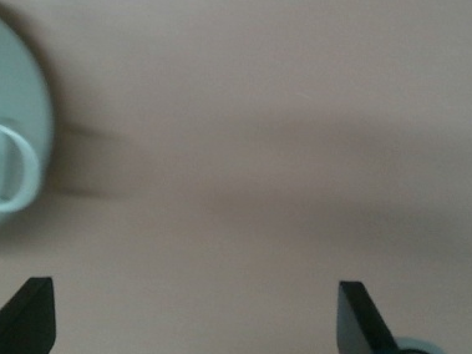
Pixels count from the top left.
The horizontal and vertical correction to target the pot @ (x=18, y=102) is 0.17 metres to the left and 0.04 metres up.
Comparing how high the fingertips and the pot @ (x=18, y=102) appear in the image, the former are lower.
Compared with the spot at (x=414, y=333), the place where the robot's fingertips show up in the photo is higher.
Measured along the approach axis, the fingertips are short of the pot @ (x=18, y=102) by 0.25 metres.
